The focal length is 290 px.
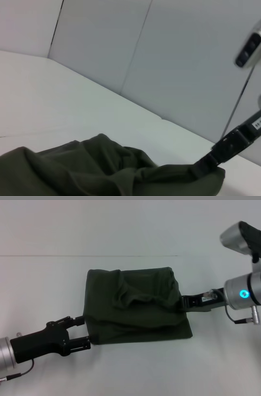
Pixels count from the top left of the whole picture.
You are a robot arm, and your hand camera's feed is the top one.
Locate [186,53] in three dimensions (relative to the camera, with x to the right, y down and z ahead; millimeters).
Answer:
(174, -138, 916)

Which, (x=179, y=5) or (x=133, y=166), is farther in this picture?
(x=179, y=5)

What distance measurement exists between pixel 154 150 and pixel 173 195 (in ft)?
0.782

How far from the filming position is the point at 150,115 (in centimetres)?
93.1

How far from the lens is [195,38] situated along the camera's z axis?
2.958ft

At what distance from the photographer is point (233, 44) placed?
33.38 inches

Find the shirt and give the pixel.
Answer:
[96,177]

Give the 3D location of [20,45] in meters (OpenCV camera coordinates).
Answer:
(-0.401, -0.192, 1.079)

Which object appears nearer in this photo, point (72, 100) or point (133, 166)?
point (133, 166)

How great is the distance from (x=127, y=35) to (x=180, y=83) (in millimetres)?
253

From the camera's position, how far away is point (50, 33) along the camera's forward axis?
3.799ft

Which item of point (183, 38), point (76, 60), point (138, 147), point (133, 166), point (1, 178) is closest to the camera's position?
point (1, 178)

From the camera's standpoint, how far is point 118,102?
92.8cm

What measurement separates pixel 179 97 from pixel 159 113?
0.287ft

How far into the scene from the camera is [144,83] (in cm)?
99.4

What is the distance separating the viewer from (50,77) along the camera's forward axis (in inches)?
36.66

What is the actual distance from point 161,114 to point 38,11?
58.3cm

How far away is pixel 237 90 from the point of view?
2.781ft
